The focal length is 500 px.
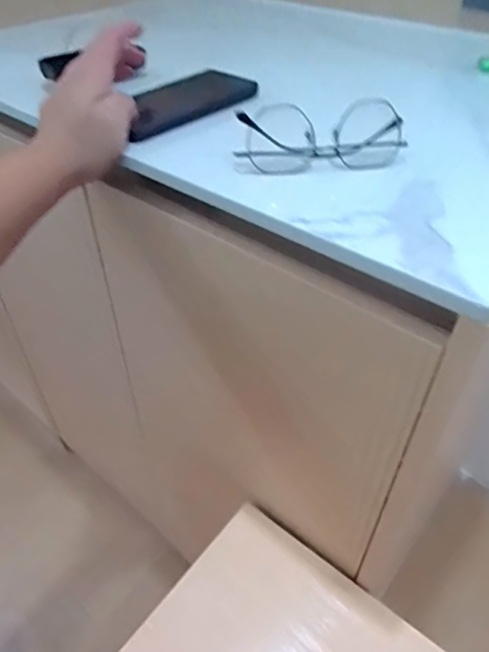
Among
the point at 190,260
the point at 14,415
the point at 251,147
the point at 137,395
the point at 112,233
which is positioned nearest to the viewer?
the point at 251,147

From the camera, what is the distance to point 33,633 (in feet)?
3.158

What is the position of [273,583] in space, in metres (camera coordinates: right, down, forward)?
(0.033, 0.292, 0.562)

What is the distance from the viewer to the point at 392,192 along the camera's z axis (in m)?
0.365

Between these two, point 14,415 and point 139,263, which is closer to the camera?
point 139,263

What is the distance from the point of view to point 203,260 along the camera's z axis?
2.408ft

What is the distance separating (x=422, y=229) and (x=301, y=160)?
0.122m

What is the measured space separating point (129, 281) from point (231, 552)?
1.207ft

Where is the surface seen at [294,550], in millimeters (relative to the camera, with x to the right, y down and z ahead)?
(57, 258, 573)

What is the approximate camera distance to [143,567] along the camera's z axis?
109.7 cm

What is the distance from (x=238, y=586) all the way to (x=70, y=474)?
29.16 inches

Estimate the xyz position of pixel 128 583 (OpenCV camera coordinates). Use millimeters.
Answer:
(-251, 558, 1076)

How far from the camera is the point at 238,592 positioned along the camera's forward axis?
56.0cm

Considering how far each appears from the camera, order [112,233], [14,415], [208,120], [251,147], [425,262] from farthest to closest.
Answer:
[14,415] → [112,233] → [208,120] → [251,147] → [425,262]

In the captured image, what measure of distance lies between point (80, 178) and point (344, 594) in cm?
50.5

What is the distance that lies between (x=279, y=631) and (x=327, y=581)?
0.247 feet

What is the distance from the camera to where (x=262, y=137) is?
0.386 meters

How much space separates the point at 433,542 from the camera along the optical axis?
1.058 m

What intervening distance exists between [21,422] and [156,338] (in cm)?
59.6

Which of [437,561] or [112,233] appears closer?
[112,233]

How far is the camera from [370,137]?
40.4 centimetres

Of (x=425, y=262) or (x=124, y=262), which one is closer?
(x=425, y=262)

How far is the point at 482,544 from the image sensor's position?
1065 millimetres
